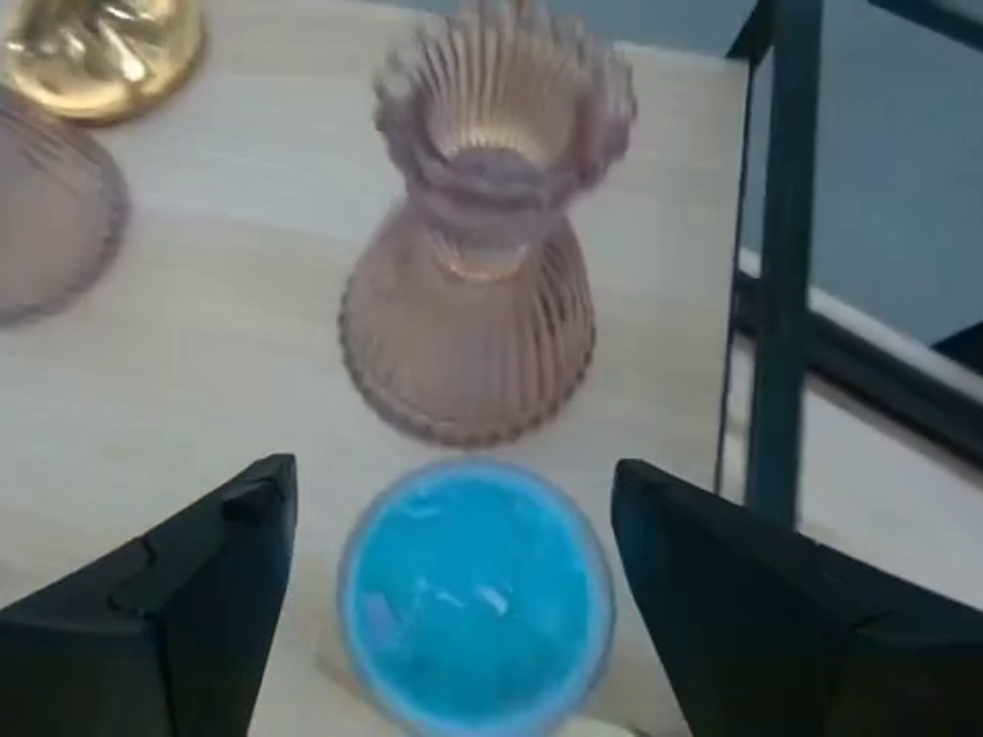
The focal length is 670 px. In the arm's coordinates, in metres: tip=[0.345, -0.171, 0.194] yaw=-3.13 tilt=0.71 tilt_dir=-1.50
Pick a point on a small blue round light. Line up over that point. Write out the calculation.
Small blue round light: pixel (478, 613)
Spot straight below the gripper: (453, 504)
Gap right in the image ~ 0.004 m
Gap up in the image ~ -0.021 m
Image right, in the arm's axes = (cos(yaw), sin(yaw)) = (cos(-3.13), sin(-3.13)) = (-1.000, -0.012)
Image up, in the arm's axes = (-sin(yaw), cos(yaw)) = (0.012, -1.000)
Move = gap right * image right + gap up * image up = 0.004 * (-1.000, -0.012) + (-0.021) * (0.012, -1.000) = (-0.004, 0.021) m
Target = tip + move = (0.345, -0.171) + (-0.004, 0.021) = (0.341, -0.150) m
Length of the move = sqrt((-0.004)**2 + 0.021**2) = 0.021 m
Lined up to begin with (within 0.02 m)? 0.021 >= 0.02, so no
